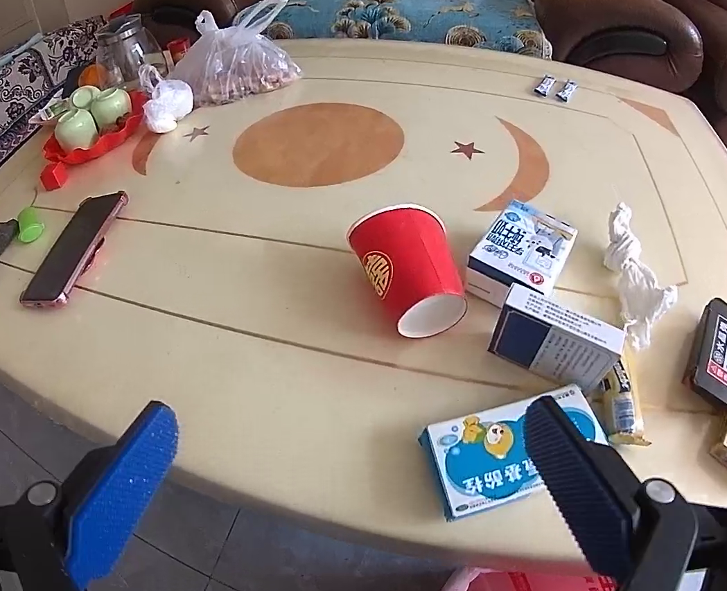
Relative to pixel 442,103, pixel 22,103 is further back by 23.5 in.
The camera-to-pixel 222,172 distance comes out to 18.2 in.
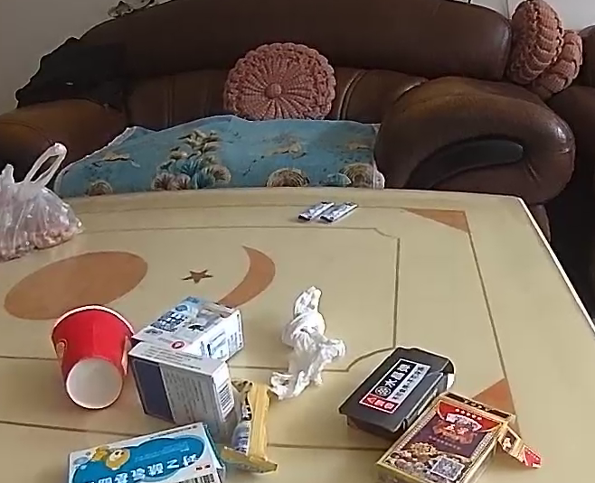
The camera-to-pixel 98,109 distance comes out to 73.4 in.
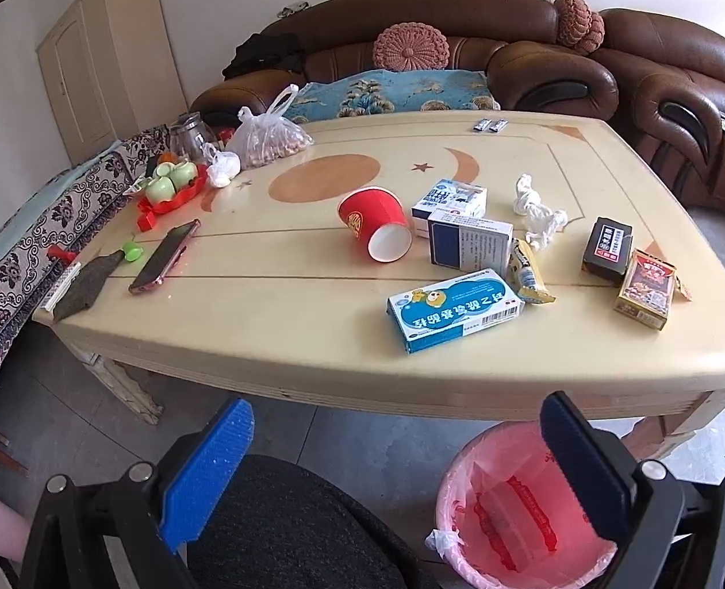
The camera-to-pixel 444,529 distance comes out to 13.7 in.
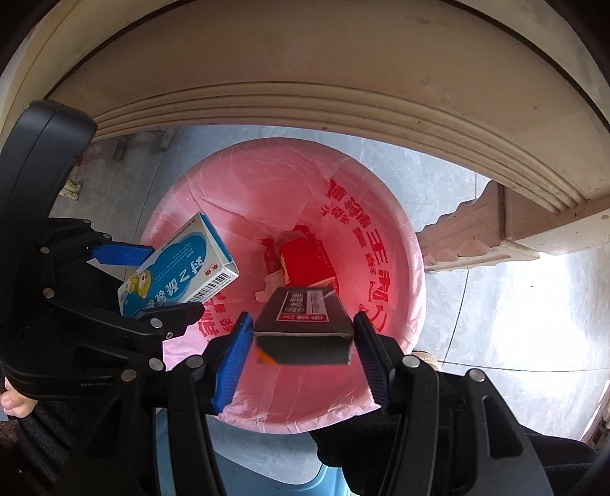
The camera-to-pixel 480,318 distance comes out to 15.3 in.
